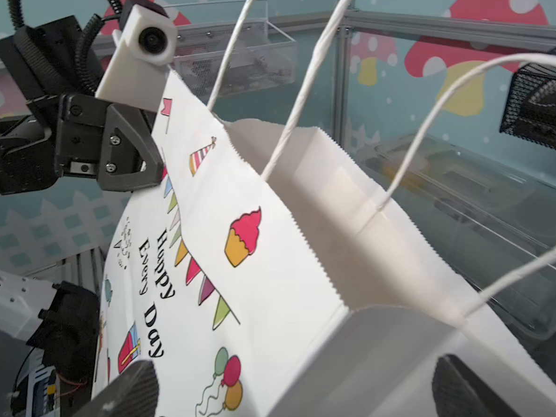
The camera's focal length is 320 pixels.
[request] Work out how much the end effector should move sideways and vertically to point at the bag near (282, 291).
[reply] Left 0.2 inches; up 0.8 inches.
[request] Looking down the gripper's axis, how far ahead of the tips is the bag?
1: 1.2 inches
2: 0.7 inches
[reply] 2
